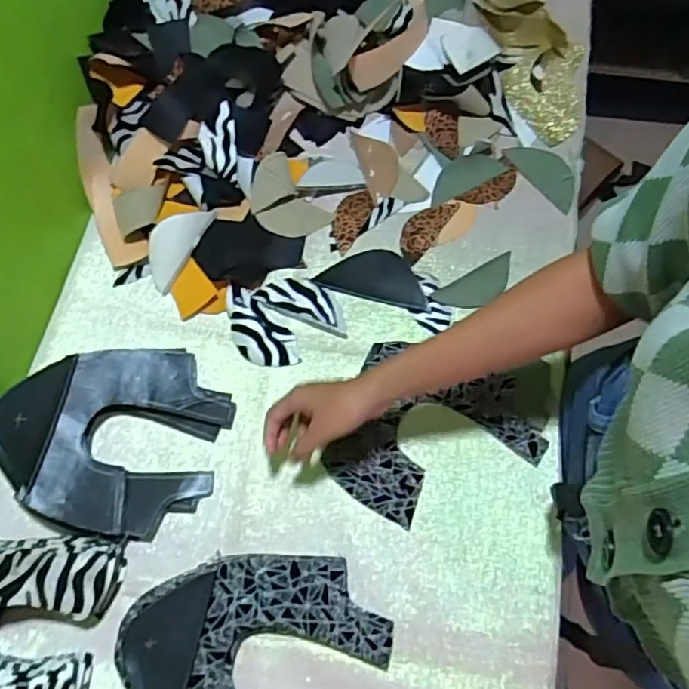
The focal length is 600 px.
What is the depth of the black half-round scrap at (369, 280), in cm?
72.3
